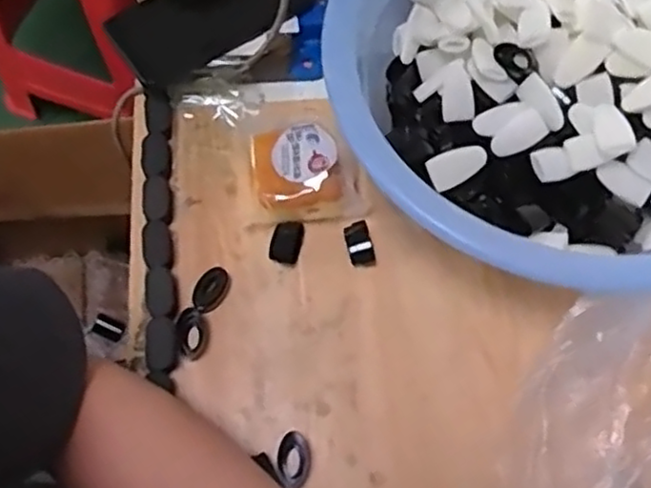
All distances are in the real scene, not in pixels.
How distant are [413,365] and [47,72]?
1099mm

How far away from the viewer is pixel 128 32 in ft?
1.81

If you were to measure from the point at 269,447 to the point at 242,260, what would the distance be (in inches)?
5.54

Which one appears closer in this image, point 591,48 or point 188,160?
point 591,48

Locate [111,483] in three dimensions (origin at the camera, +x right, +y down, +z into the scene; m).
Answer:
(-0.121, 0.135, 0.394)

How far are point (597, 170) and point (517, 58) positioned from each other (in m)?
0.11

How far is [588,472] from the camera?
0.43m

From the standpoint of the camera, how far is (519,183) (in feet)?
1.64

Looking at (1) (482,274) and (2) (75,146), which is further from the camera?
(2) (75,146)

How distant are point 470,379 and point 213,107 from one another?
302 mm

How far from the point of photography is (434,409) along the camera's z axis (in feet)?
1.53

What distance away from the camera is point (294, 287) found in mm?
512

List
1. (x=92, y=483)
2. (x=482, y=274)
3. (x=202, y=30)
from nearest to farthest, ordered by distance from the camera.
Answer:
1. (x=92, y=483)
2. (x=482, y=274)
3. (x=202, y=30)

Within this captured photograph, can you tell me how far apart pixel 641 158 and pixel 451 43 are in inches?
6.63

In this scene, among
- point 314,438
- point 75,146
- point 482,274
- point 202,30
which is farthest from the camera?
point 75,146

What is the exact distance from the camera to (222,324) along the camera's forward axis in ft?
1.65

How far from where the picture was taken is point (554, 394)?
0.44m

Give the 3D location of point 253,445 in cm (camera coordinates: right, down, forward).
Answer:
(-4.8, 13.5, 46.2)

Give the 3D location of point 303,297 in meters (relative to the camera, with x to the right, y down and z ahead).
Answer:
(-0.016, 0.040, 0.510)

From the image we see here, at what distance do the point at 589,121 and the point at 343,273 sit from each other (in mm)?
214

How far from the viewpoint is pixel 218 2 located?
57.4cm

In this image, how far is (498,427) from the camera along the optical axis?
17.60 inches
